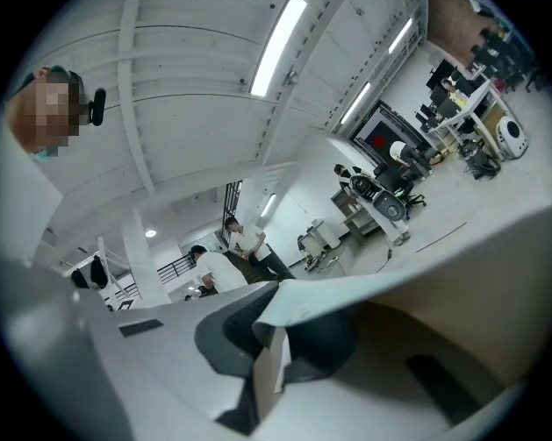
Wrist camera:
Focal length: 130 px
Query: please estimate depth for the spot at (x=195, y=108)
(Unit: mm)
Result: 1151 mm
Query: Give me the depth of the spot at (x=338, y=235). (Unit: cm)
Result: 330.8 cm
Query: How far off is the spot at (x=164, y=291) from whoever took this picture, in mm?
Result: 1127 mm
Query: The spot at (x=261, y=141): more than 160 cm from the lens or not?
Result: yep
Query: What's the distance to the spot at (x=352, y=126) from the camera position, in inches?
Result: 132.2 in
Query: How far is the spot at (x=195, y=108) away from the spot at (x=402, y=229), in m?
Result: 3.101 m
